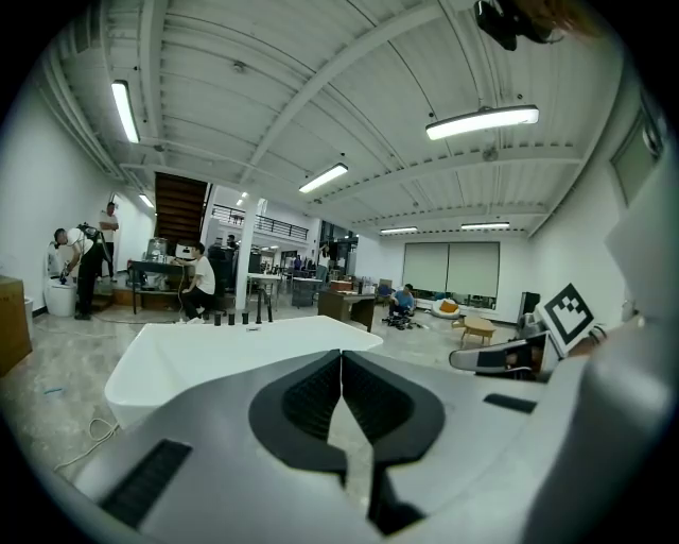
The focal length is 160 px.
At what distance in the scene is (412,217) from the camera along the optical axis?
4.216m

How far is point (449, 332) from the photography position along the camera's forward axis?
3.090 metres

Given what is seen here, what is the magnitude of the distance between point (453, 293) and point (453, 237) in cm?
188.0

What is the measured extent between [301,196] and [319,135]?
220.4cm

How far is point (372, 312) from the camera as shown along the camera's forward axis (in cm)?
256.6

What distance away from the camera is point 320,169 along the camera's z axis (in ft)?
9.081

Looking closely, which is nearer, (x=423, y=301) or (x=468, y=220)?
(x=468, y=220)

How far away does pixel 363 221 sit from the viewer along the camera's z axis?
5.185 m

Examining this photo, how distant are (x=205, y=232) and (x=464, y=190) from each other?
18.515 feet

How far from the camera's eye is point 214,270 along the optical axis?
9.087 ft

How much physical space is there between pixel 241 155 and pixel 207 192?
1760 mm

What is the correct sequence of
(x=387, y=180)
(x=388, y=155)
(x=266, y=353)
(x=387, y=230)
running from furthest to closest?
(x=387, y=230) → (x=387, y=180) → (x=388, y=155) → (x=266, y=353)

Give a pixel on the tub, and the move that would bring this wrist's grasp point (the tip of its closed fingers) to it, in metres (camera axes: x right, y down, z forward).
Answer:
[211,357], offset (-0.639, 0.374, 0.506)

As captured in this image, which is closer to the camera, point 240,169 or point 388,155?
point 388,155

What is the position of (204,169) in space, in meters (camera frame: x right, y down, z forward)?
(-2.776, -2.100, 2.393)

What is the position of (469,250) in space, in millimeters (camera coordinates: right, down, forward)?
(4247, -689, 4380)

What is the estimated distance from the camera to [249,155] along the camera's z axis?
233.2 centimetres

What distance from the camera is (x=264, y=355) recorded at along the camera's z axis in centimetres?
76.9
